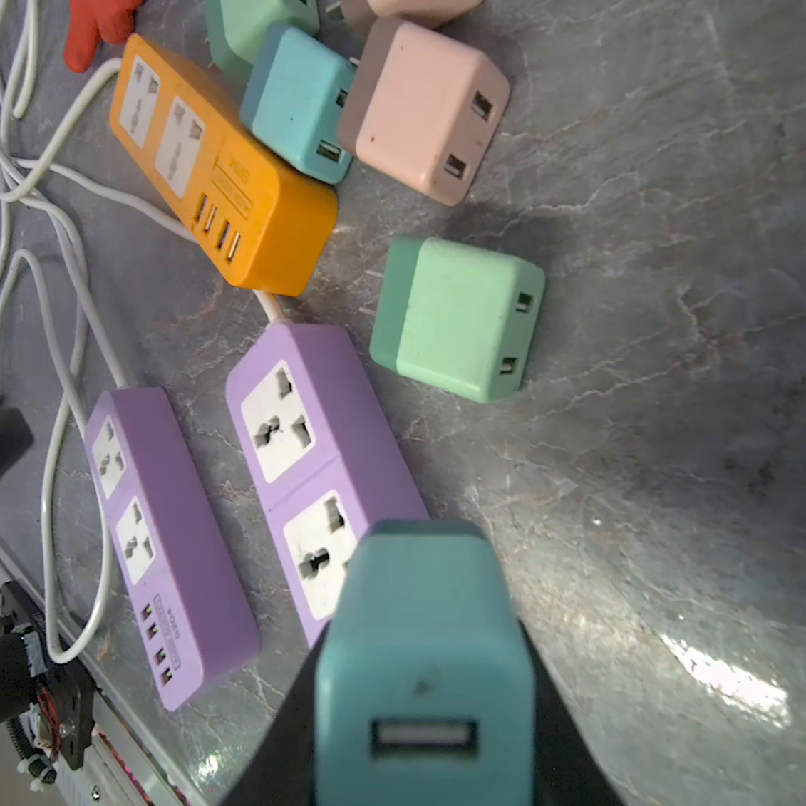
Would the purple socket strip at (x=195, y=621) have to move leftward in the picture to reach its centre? no
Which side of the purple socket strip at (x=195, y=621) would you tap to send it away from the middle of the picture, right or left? right
